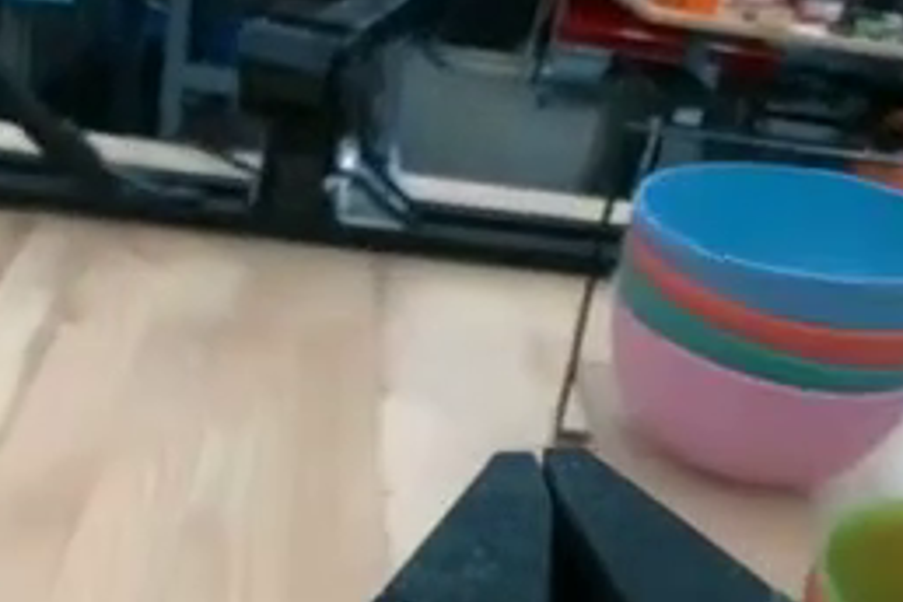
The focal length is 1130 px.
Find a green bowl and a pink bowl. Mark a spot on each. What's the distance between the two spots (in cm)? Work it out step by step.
Green bowl: at (663, 313), depth ~ 48.1 cm
Pink bowl: at (771, 435), depth ~ 47.6 cm
Difference in the image plane ~ 6.8 cm
Depth difference = 48.1 - 47.6 = 0.5 cm
Distance = sqrt(difference in the image plane**2 + depth difference**2) = sqrt(6.8**2 + 0.5**2) = 6.8 cm
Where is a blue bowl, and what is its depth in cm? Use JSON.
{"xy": [810, 243], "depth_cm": 55.7}
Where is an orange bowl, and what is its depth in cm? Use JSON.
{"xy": [855, 348], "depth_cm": 44.9}
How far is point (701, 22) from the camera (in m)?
3.023
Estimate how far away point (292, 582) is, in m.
0.484
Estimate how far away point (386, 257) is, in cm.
82.7
